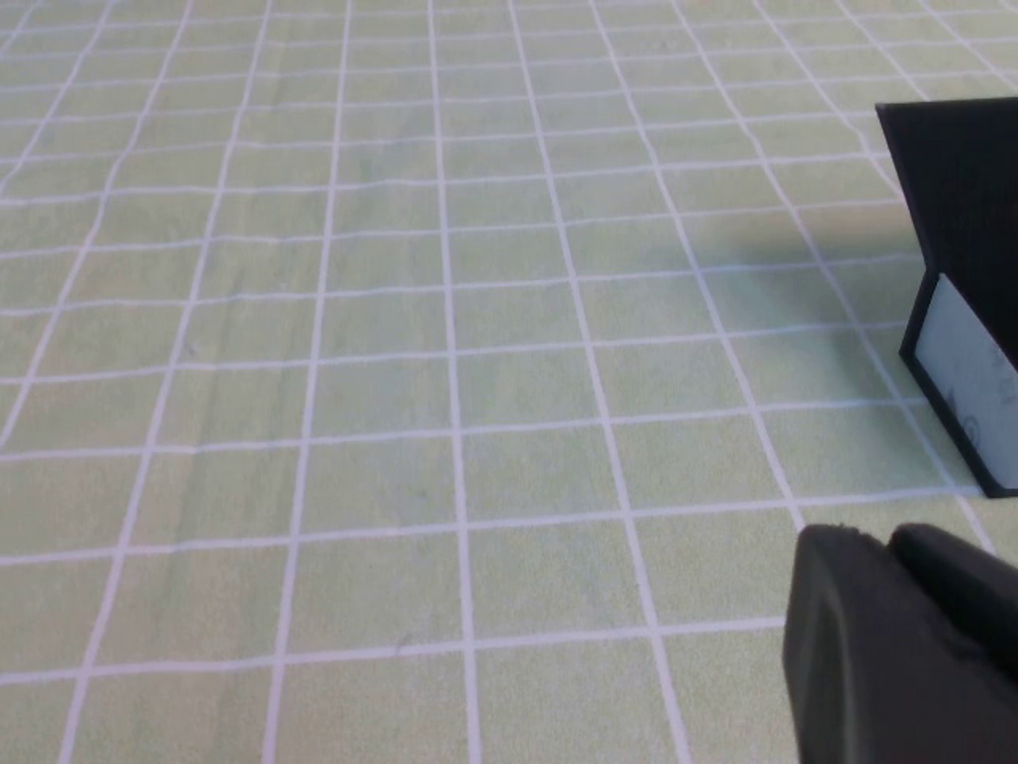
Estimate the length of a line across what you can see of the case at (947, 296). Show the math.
True size ≈ 10.7 cm
Edge pixels: (947, 101), (947, 428)
Size in the image = 428 − 101 = 327 px
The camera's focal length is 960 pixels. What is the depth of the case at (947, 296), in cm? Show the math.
Depth = focal length × true size ÷ size in the image = 960 × 10.7 ÷ 327 = 31.4 cm
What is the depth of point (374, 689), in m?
0.25
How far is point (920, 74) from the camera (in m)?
0.52
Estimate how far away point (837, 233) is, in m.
0.41
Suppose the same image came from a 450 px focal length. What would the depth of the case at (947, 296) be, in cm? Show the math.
Depth = focal length × true size ÷ size in the image = 450 × 10.7 ÷ 327 = 14.7 cm
